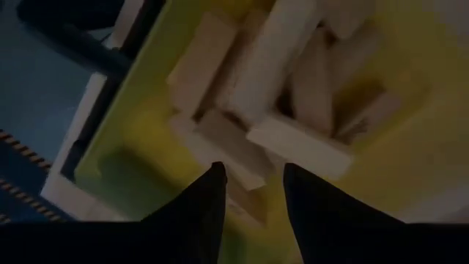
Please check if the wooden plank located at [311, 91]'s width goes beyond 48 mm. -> no
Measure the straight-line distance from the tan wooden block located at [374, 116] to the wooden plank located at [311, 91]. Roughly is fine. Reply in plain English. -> roughly 48 mm
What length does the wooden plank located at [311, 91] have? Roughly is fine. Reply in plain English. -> 59 mm or so.
